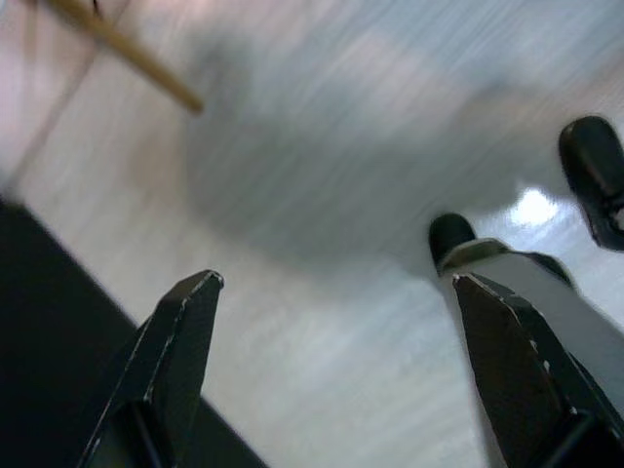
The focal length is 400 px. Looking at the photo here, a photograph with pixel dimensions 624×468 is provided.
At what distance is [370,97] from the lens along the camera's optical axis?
53.2 cm

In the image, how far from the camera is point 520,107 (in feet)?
1.648

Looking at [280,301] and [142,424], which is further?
[280,301]

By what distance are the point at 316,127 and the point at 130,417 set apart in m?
0.526

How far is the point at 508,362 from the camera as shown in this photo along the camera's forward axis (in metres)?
0.085

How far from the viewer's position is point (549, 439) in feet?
0.229

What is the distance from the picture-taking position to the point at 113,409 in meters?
0.065

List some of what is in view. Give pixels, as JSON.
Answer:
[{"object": "wooden chair leg", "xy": [126, 53]}]

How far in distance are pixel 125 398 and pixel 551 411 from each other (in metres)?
0.073

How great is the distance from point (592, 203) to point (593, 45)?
190 mm

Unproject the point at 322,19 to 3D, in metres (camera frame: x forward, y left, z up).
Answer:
(0.525, -0.006, 0.285)

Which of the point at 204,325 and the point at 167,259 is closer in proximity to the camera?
the point at 204,325

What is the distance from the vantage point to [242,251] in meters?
0.630

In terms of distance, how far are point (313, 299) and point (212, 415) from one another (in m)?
0.302

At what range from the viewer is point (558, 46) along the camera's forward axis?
47.8 centimetres

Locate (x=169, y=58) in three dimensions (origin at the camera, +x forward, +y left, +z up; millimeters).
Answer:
(592, 222, 266)

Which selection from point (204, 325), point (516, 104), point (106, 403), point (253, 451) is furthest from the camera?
point (253, 451)

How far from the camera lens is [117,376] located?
69 mm
